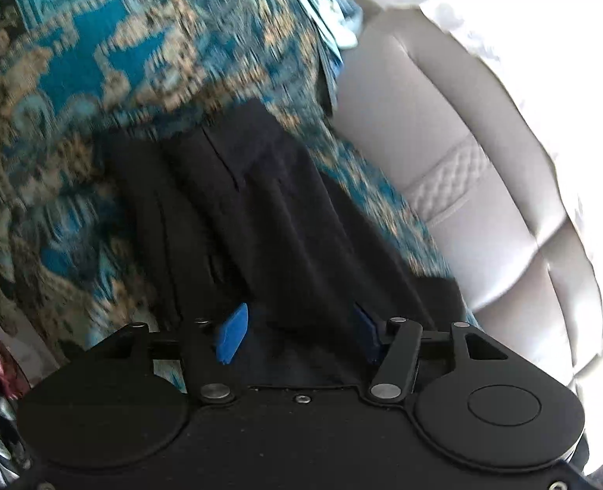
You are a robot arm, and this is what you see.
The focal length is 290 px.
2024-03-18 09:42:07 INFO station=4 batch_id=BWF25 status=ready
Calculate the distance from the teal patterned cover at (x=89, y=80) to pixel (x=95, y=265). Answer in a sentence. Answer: The teal patterned cover at (x=89, y=80) and pixel (x=95, y=265) are 11.2 cm apart.
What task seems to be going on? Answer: The gripper seems to be reaching for a dark garment, perhaps to pick it up or fold it.
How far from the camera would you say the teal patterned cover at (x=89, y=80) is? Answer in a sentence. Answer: Judging by eye, the teal patterned cover at (x=89, y=80) is 11.9 cm from the camera.
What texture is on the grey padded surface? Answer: It has a quilted diamond patch between smooth padded panels.
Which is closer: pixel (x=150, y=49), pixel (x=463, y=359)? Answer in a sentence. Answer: In the comparison between pixel (x=150, y=49) and pixel (x=463, y=359), the closer to the camera is pixel (x=463, y=359).
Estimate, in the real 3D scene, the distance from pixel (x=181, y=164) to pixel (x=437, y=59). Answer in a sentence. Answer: The direct distance between pixel (x=181, y=164) and pixel (x=437, y=59) works out to 59.6 cm.
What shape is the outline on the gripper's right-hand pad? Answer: An oval
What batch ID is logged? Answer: The logged batch ID is BWF25.
